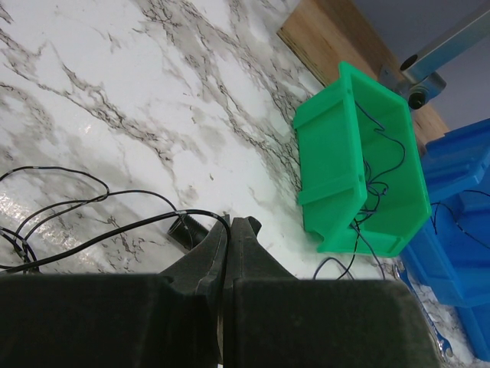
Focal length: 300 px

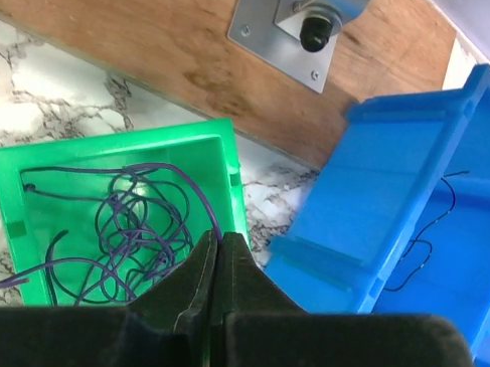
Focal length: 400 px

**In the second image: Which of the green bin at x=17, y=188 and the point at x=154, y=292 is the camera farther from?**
It would be the green bin at x=17, y=188.

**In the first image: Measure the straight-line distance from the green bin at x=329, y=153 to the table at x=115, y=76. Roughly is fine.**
Roughly 200 mm in a straight line.

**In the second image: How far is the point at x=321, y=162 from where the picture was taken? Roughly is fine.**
It's roughly 352 mm from the lens.

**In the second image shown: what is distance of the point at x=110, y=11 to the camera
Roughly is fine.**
Depth: 248 mm.

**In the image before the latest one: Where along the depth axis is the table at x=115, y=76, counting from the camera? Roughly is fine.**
Estimated at 237 mm.

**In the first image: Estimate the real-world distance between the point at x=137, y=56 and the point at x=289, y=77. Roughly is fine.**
Close to 187 mm.

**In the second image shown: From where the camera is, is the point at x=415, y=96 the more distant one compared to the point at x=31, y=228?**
yes

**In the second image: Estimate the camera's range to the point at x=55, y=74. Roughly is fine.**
About 243 mm from the camera.

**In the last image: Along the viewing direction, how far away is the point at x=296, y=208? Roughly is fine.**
Maybe 352 mm.

